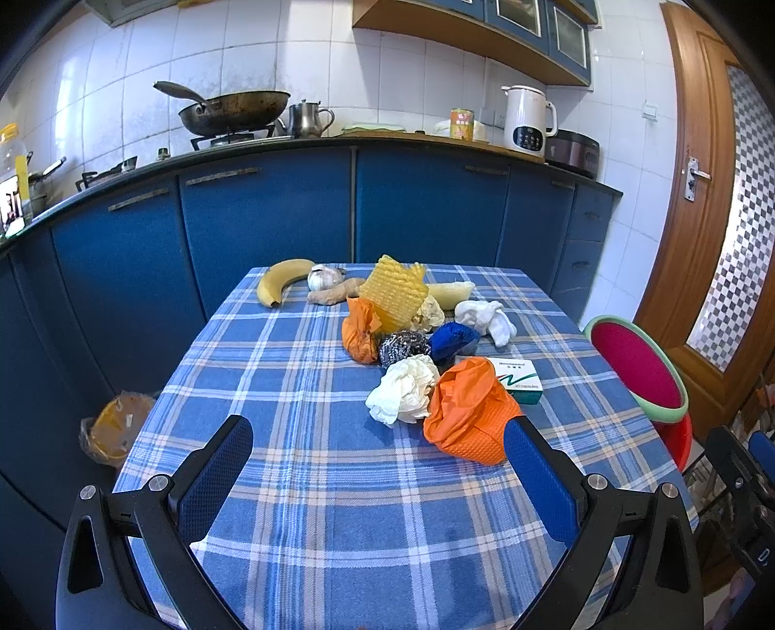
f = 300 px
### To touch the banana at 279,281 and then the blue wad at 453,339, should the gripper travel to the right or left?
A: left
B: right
B

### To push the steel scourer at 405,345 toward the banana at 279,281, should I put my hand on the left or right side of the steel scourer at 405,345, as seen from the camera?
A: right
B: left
A

